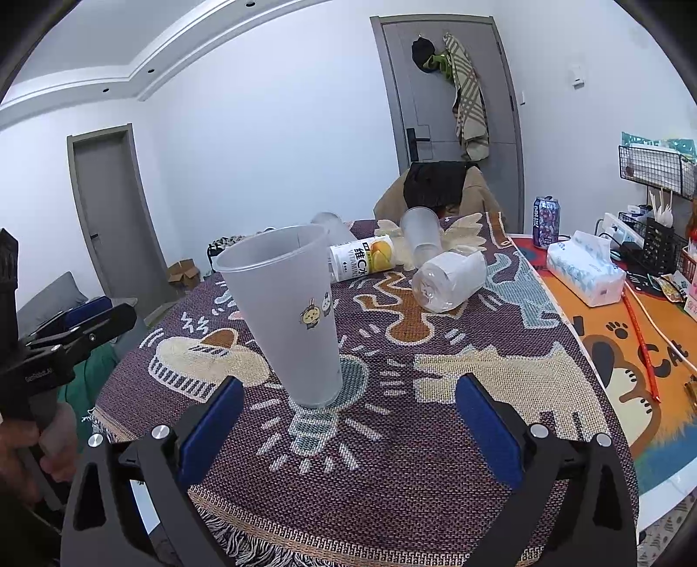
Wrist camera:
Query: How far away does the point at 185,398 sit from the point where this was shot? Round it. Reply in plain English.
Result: The photo places the point at 185,398 at a depth of 26 centimeters.
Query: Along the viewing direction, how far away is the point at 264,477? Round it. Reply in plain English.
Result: The camera is separated from the point at 264,477 by 17 centimeters.
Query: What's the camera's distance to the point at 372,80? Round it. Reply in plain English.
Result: The point at 372,80 is at a depth of 137 centimeters.
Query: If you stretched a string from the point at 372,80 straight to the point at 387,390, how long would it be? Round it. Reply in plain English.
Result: Going straight from the point at 372,80 to the point at 387,390 covers 193 centimeters.
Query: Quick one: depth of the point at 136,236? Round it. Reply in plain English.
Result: The point at 136,236 appears at a camera distance of 204 centimeters.
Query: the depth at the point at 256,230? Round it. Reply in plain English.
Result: The photo places the point at 256,230 at a depth of 213 centimeters.
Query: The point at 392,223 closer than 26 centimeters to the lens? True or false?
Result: false
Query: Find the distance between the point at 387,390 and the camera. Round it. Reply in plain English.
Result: Looking through the camera, the point at 387,390 is about 24 centimeters away.
